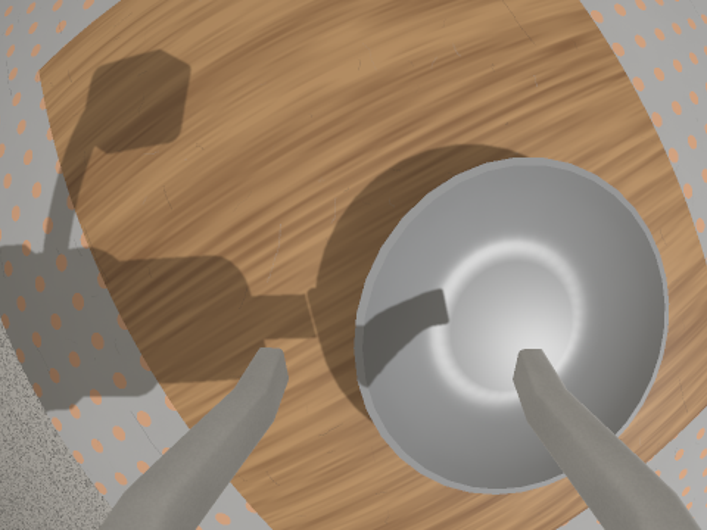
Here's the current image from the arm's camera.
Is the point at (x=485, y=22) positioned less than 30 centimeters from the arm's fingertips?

Yes

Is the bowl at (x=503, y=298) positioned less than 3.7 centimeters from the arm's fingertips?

No

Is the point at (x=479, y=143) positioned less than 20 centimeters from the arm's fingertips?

Yes

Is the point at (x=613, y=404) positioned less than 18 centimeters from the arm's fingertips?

Yes

